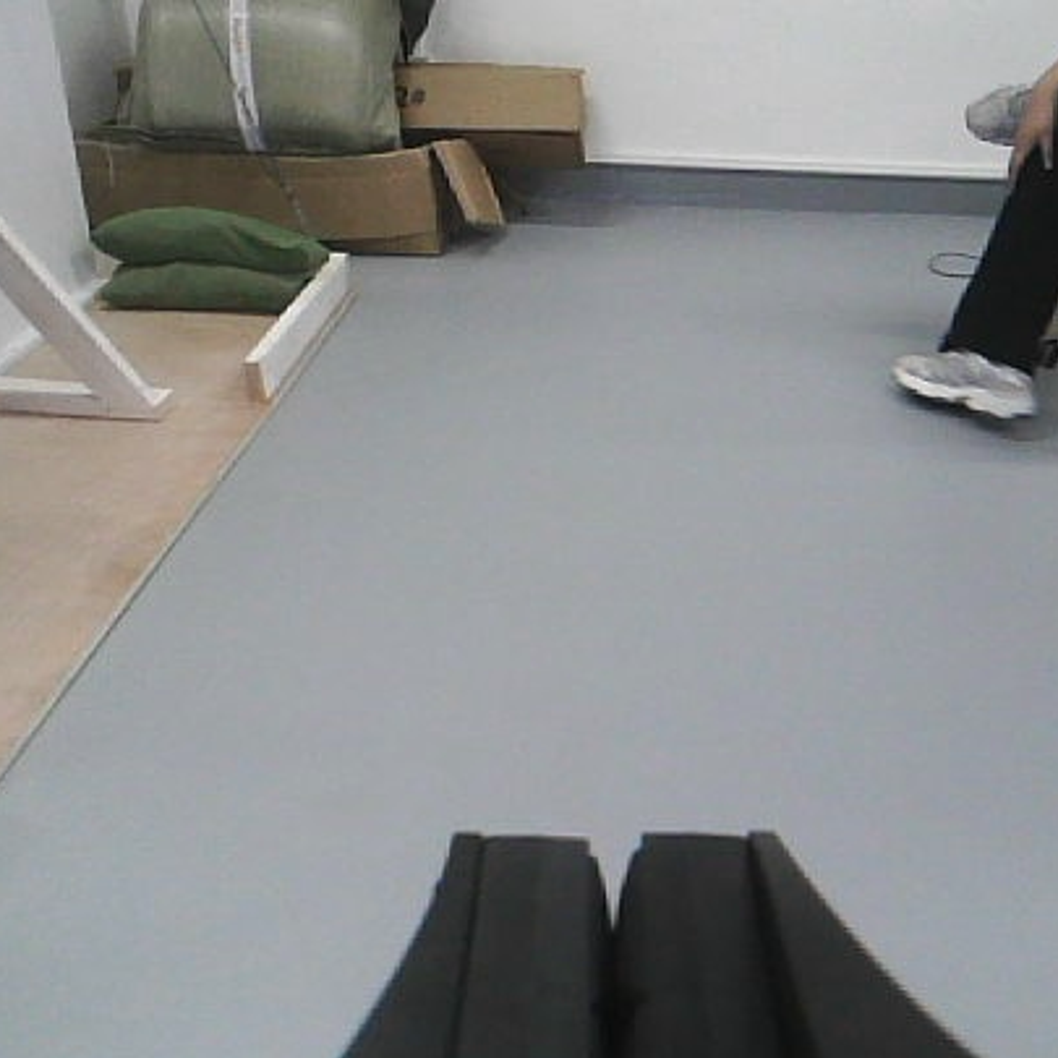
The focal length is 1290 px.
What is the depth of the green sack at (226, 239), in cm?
271.2
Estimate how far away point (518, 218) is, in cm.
356.1
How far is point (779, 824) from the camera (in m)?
1.448
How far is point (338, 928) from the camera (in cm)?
133.0
